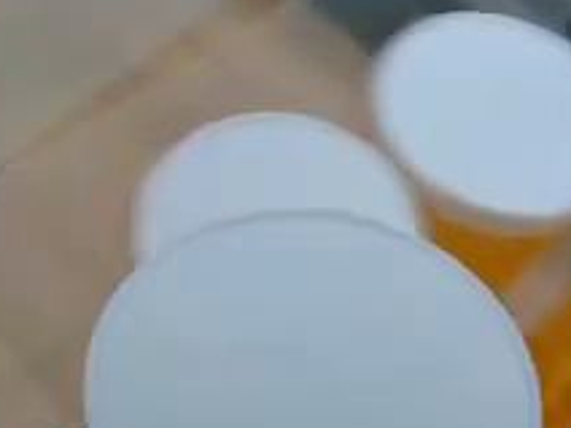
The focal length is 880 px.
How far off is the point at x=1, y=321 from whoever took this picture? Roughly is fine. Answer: 8 in, roughly.
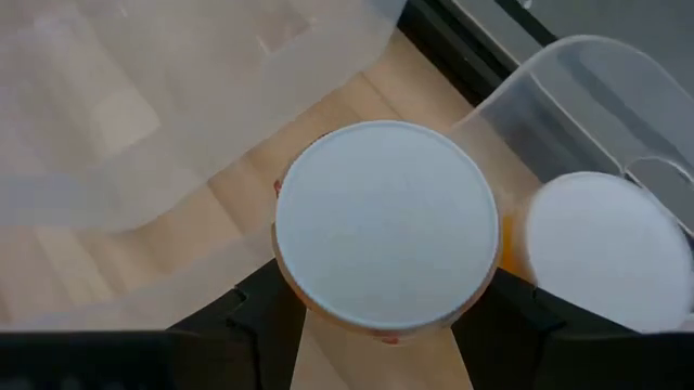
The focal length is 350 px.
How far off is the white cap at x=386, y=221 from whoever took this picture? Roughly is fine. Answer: 3 in, roughly.
